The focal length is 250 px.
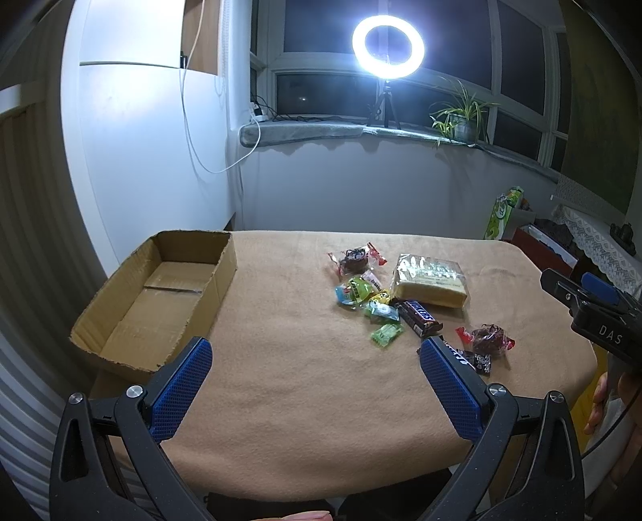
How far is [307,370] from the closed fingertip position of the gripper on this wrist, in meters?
0.147

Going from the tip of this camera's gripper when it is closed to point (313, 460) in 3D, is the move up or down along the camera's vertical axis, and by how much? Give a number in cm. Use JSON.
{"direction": "down", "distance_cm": 14.0}

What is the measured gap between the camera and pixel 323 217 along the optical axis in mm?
928

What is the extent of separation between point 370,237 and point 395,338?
10.01 inches

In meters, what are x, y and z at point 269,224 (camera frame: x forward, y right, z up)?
(0.952, -0.183, 0.168)

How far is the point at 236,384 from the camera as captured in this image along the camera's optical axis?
9.27 inches

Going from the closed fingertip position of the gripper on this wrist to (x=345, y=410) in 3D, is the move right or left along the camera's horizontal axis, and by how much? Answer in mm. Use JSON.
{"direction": "right", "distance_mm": 30}

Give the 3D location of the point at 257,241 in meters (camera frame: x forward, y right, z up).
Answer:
(0.476, -0.115, 0.052)

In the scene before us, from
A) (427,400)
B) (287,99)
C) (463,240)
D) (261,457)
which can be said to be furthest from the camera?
(287,99)

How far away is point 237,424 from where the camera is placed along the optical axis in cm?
19.8

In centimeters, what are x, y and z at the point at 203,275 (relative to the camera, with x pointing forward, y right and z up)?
(38.2, -18.8, -1.5)

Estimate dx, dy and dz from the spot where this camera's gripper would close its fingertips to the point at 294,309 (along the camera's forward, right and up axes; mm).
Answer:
(201, -29, -23)

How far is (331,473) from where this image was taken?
0.163 m

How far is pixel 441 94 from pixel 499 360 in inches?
66.91

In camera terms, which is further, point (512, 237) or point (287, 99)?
point (287, 99)

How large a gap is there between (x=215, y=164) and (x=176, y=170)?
23.7 centimetres

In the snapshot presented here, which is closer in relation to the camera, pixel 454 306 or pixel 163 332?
pixel 163 332

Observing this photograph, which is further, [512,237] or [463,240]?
[512,237]

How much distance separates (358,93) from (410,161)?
859 millimetres

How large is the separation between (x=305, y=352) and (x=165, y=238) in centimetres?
32.2

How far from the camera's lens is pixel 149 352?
0.821ft

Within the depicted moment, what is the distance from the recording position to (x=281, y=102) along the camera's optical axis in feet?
4.306

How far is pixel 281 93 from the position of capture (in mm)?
1274

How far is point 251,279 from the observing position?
0.383 meters

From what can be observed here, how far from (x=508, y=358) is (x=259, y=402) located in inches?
12.73

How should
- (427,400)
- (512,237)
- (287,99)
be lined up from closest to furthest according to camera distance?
1. (427,400)
2. (512,237)
3. (287,99)

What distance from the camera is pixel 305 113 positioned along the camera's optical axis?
1361 mm
